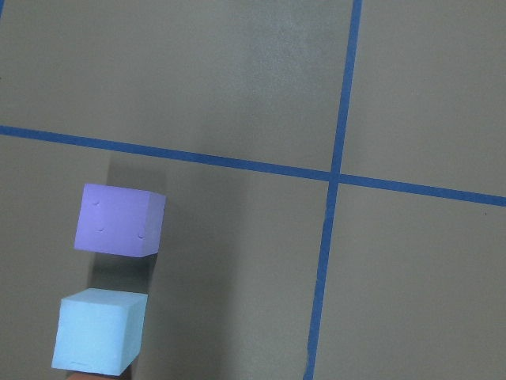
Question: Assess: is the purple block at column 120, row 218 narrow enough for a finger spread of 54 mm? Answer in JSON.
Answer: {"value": false}

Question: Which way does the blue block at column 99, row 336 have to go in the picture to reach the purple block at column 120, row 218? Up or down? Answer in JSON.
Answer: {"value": "up"}

